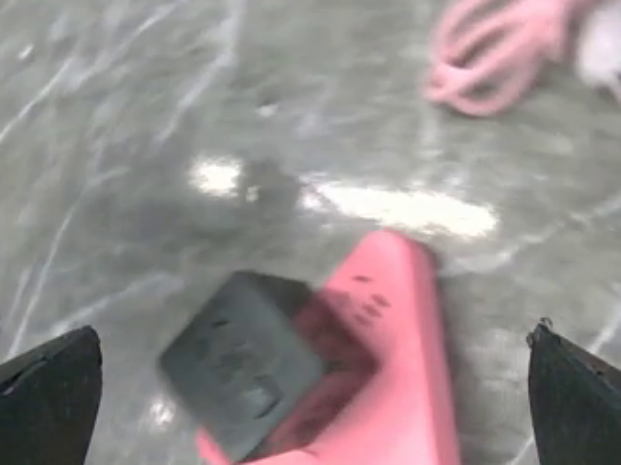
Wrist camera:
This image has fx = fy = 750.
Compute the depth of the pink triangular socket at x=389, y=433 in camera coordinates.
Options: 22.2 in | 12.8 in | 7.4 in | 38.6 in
12.8 in
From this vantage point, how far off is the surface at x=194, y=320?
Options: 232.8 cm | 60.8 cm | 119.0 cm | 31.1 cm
31.1 cm
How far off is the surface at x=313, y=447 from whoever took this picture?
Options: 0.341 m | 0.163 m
0.341 m
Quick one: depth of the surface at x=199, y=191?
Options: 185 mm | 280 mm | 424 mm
424 mm
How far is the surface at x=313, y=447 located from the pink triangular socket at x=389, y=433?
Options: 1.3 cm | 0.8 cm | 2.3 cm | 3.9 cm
3.9 cm
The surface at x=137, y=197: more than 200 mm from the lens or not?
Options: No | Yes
Yes
